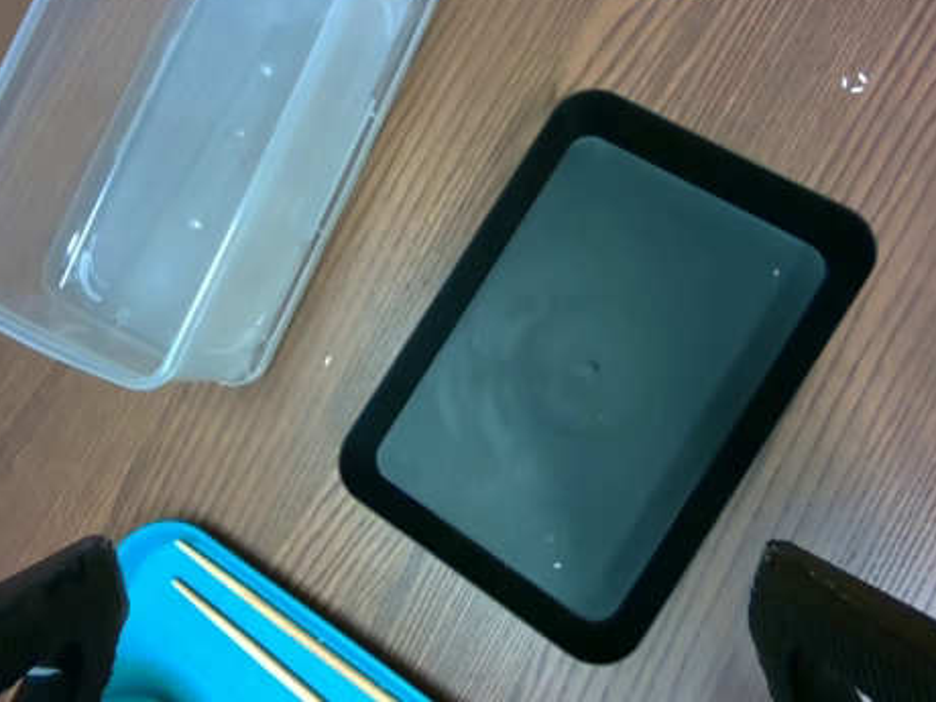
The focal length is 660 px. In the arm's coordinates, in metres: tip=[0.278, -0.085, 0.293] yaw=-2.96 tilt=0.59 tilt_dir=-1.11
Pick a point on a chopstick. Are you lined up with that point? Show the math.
Chopstick: at (202, 560)
Spot straight below the gripper: (528, 462)
Gap right in the picture ≈ -0.205 m
Gap up in the picture ≈ -0.064 m
Picture right, in the arm's axes = (cos(yaw), sin(yaw)) = (cos(-2.96), sin(-2.96)) = (-0.984, -0.181)
Picture up, in the arm's axes = (-sin(yaw), cos(yaw)) = (0.181, -0.984)
Move = gap right × picture right + gap up × picture up = -0.205 × (-0.984, -0.181) + (-0.064) × (0.181, -0.984) = (0.190, 0.100) m
Target = tip + move = (0.278, -0.085) + (0.190, 0.100) = (0.468, 0.015) m
Length of the move = √(0.190² + 0.100²) = 0.215 m
Lined up (within 0.02 m)? 0.215 ≥ 0.02, so no
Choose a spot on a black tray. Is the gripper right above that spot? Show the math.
Black tray: at (654, 312)
Spot straight below the gripper: (528, 462)
Gap right in the picture ≈ 0.074 m
Gap up in the picture ≈ 0.087 m
Picture right, in the arm's axes = (cos(yaw), sin(yaw)) = (cos(-2.96), sin(-2.96)) = (-0.984, -0.181)
Picture up, in the arm's axes = (-sin(yaw), cos(yaw)) = (0.181, -0.984)
Move = gap right × picture right + gap up × picture up = 0.074 × (-0.984, -0.181) + 0.087 × (0.181, -0.984) = (-0.057, -0.099) m
Target = tip + move = (0.278, -0.085) + (-0.057, -0.099) = (0.221, -0.184) m
Length of the move = √((-0.057)² + (-0.099)²) = 0.114 m
Lined up (within 0.02 m)? 0.114 ≥ 0.02, so no
